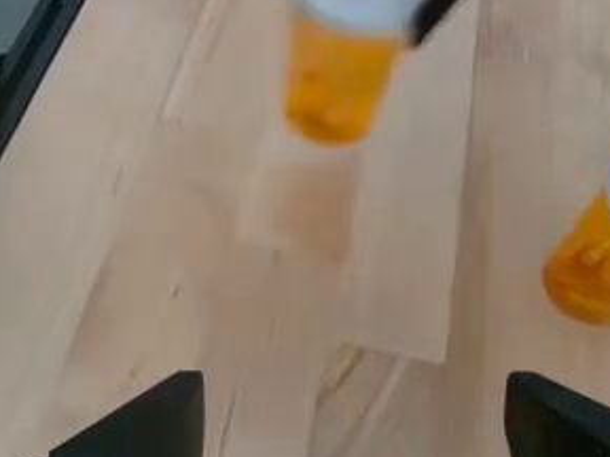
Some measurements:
The spot at (11, 218) or the spot at (382, 119), which one's closer? Tell me briefly.

I'd say the spot at (11, 218).

The spot at (545, 210) or the spot at (102, 443), which one's closer? Tell me briefly.

I'd say the spot at (102, 443).

The spot at (591, 278) or the spot at (354, 161), which one's closer? Tell me briefly.

I'd say the spot at (591, 278).

Tell me how far into the scene the spot at (414, 373) sits, measured from the camera. Report lengths in cm. Tell me briefly.

25.7 cm or so.

The spot at (102, 443) from the spot at (11, 218), distance (cm)? Tell me briefly.

I'd say 21.7 cm.

